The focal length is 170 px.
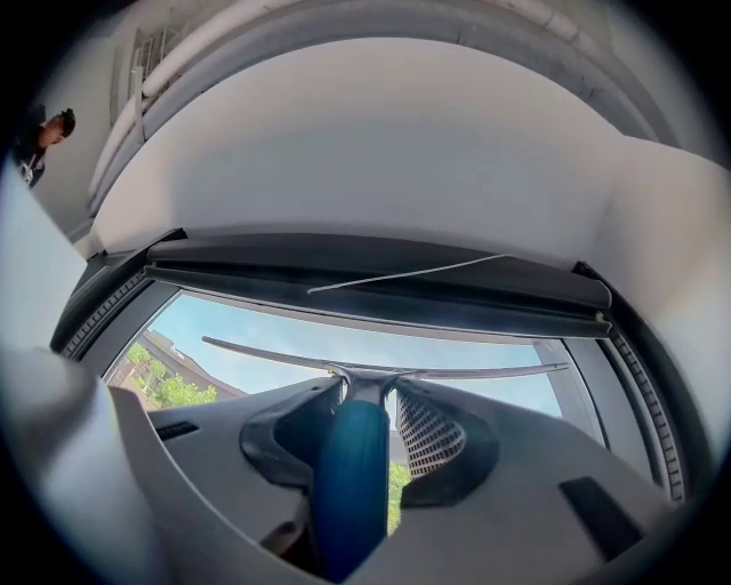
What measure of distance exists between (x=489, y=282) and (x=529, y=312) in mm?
50

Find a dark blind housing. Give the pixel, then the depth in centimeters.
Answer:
(378,293), 13.6 centimeters

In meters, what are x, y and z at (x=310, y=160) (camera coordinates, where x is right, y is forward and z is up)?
(-0.077, 0.182, 0.172)

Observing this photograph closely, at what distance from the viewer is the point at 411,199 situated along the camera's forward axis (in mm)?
198

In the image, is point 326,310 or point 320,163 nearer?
point 326,310

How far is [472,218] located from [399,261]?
0.141 metres

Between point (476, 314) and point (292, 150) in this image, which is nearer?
point (476, 314)

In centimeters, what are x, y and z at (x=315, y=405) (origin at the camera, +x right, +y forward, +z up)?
(-2.7, 7.5, -5.5)

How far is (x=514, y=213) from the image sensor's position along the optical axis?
179 millimetres

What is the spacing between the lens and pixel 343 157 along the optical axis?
0.581 feet

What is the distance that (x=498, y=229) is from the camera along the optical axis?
0.648 ft

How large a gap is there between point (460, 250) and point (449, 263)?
2.6 cm

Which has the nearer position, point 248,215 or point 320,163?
point 320,163

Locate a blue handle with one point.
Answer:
(350,481)

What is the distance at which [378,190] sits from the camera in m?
0.198

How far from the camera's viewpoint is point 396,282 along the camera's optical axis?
0.456ft

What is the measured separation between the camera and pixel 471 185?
0.173m

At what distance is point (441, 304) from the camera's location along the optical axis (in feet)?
0.428

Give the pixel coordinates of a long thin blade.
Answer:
(387,369)

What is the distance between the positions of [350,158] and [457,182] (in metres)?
0.134
